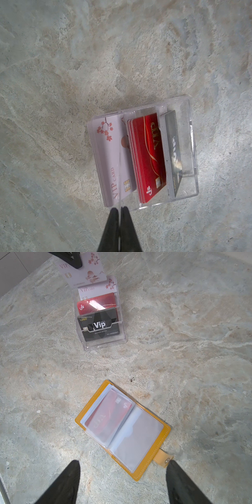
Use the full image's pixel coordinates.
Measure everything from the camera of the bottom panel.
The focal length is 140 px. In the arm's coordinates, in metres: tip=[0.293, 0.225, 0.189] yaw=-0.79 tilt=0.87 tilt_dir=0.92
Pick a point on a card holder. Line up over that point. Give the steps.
Card holder: at (160, 458)
Going straight down, the gripper lands at: (134, 457)
Error right in the image ≈ 0.045 m
Error up in the image ≈ -0.001 m
Image right, in the arm's axes = (cos(yaw), sin(yaw)) = (cos(-0.79), sin(-0.79)) = (0.704, -0.710)
Image up, in the arm's axes = (-sin(yaw), cos(yaw)) = (0.710, 0.704)
Move = error right * image right + error up * image up = 0.045 * (0.704, -0.710) + (-0.001) * (0.710, 0.704) = (0.031, -0.033) m
New position = tip + move = (0.293, 0.225) + (0.031, -0.033) = (0.324, 0.192) m
Length of the move = sqrt(0.031^2 + (-0.033)^2) = 0.045 m
Lined up before moving (within 0.02 m)? 0.045 >= 0.02, so no
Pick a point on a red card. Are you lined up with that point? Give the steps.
Red card: at (109, 415)
Going straight down, the gripper lands at: (134, 457)
Error right in the image ≈ -0.046 m
Error up in the image ≈ 0.069 m
Image right, in the arm's axes = (cos(yaw), sin(yaw)) = (cos(-0.79), sin(-0.79)) = (0.704, -0.710)
Image up, in the arm's axes = (-sin(yaw), cos(yaw)) = (0.710, 0.704)
Move = error right * image right + error up * image up = -0.046 * (0.704, -0.710) + 0.069 * (0.710, 0.704) = (0.017, 0.081) m
New position = tip + move = (0.293, 0.225) + (0.017, 0.081) = (0.310, 0.306) m
Length of the move = sqrt(0.017^2 + 0.081^2) = 0.083 m
Lined up (within 0.02 m)? 0.083 >= 0.02, so no
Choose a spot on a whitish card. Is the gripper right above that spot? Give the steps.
Whitish card: at (82, 272)
Going straight down, the gripper lands at: (134, 457)
Error right in the image ≈ -0.081 m
Error up in the image ≈ 0.313 m
Image right, in the arm's axes = (cos(yaw), sin(yaw)) = (cos(-0.79), sin(-0.79)) = (0.704, -0.710)
Image up, in the arm's axes = (-sin(yaw), cos(yaw)) = (0.710, 0.704)
Move = error right * image right + error up * image up = -0.081 * (0.704, -0.710) + 0.313 * (0.710, 0.704) = (0.165, 0.278) m
New position = tip + move = (0.293, 0.225) + (0.165, 0.278) = (0.458, 0.503) m
Length of the move = sqrt(0.165^2 + 0.278^2) = 0.323 m
Lined up (within 0.02 m)? 0.323 >= 0.02, so no
